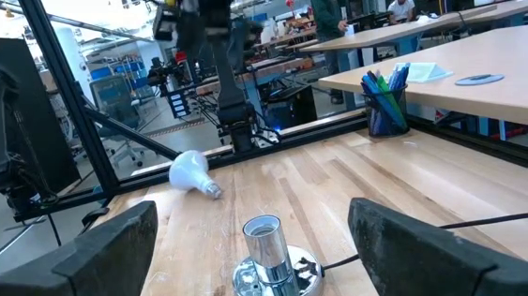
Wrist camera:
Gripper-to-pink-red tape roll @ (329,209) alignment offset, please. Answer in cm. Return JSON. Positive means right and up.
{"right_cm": null, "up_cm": null}
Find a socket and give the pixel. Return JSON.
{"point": [274, 268]}
